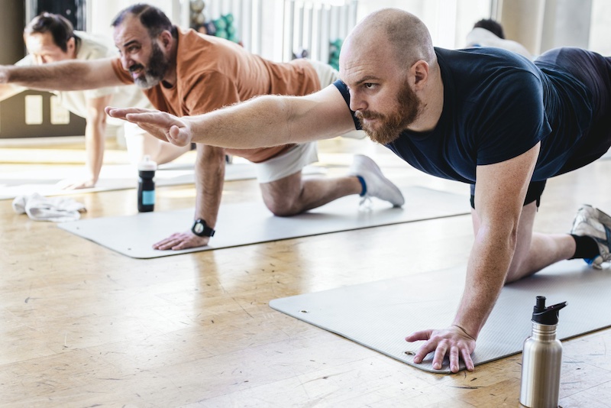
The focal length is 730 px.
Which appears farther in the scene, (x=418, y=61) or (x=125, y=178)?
(x=125, y=178)

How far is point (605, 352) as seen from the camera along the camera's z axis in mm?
1749

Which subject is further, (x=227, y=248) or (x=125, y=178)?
(x=125, y=178)

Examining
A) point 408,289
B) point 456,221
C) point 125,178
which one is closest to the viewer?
point 408,289

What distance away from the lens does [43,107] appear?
5.49m

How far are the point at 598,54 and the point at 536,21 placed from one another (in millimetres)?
4156

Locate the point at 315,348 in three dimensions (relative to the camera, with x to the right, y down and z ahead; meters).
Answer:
(0.02, 0.34, 1.72)

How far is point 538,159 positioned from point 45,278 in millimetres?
1466

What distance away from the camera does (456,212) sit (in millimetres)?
3490

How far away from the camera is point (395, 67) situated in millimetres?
1551

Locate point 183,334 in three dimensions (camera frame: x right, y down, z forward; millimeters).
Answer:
(-297, 318, 1786)

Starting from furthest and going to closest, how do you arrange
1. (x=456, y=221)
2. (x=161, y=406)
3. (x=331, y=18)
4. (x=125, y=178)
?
(x=331, y=18), (x=125, y=178), (x=456, y=221), (x=161, y=406)

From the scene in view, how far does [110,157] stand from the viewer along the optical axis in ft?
16.0

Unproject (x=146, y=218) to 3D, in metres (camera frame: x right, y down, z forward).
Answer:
(-0.68, 0.06, 3.12)

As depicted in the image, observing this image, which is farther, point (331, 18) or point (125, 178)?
point (331, 18)

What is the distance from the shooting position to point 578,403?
1464 mm

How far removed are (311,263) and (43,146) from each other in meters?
3.43

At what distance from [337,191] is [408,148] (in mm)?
1590

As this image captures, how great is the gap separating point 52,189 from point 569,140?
2609 mm

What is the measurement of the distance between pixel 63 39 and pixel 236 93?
144cm

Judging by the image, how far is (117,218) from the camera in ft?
10.1

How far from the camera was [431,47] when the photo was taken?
64.6 inches

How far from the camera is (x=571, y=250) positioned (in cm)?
247
